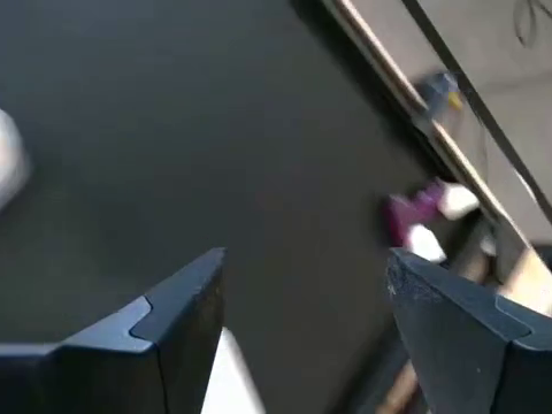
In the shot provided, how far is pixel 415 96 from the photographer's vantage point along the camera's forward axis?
1.285ft

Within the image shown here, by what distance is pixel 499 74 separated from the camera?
66.35 inches

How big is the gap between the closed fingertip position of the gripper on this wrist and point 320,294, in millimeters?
256

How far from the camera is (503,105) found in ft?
5.539

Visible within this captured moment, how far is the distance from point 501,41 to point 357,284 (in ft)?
6.058

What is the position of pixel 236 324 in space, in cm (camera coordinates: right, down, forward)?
(-3.4, 10.2, 32.3)

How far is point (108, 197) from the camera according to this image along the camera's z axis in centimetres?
28.8

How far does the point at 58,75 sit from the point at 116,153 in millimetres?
69

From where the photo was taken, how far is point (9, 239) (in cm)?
26.3

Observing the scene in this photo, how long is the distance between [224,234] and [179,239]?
1.49 inches

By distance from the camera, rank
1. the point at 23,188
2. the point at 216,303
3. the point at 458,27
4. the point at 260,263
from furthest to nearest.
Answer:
the point at 458,27 → the point at 260,263 → the point at 23,188 → the point at 216,303

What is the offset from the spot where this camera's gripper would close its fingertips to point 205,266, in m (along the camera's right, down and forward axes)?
(-0.029, -0.004, -0.017)

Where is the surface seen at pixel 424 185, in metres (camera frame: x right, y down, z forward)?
(0.165, -0.023, 0.410)

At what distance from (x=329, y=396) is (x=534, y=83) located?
2024 mm

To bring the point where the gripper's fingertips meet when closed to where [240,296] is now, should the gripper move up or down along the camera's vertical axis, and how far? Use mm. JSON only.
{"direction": "down", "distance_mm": 59}

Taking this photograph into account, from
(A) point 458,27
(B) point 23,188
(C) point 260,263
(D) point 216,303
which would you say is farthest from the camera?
(A) point 458,27

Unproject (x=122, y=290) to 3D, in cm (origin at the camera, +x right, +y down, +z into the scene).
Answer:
(-11.9, 6.5, 29.0)

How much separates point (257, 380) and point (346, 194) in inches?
7.52

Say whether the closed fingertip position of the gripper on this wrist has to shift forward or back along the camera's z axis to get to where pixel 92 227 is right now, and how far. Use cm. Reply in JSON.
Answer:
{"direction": "forward", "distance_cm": 17.4}

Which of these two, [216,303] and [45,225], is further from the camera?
[45,225]

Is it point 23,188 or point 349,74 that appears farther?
point 349,74

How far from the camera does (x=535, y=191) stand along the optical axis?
1.751 m

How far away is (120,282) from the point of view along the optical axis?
0.290 m

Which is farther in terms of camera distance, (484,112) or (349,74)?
(484,112)

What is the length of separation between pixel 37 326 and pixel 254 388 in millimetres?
179

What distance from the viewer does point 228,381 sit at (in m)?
0.313

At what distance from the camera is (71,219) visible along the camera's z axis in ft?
0.912
